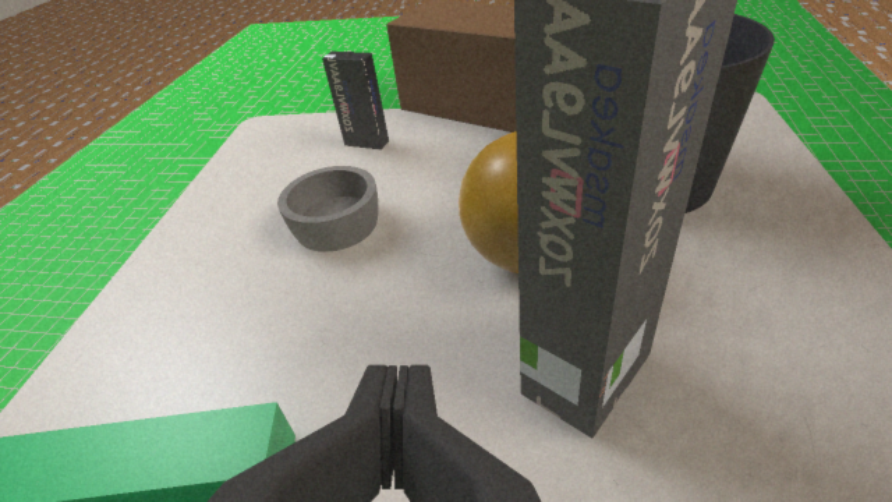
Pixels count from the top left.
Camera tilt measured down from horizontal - 41 deg
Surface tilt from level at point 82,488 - 0 deg
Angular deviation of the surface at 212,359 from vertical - 90 deg
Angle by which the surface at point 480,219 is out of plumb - 15 deg
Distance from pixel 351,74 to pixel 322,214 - 0.097 metres
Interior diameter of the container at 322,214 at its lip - 0.045 metres
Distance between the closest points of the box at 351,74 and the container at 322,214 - 0.057 metres
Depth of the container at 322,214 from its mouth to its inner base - 0.017 metres
